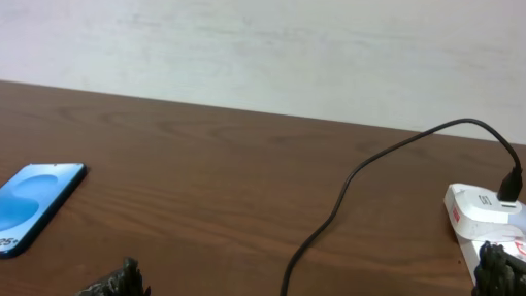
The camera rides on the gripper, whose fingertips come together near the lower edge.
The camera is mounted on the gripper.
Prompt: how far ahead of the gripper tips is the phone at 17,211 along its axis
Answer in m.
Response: roughly 0.220 metres

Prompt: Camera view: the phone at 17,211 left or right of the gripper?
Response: left

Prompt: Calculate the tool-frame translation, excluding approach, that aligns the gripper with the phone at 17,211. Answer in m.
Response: 0.297 metres left and 0.114 metres down

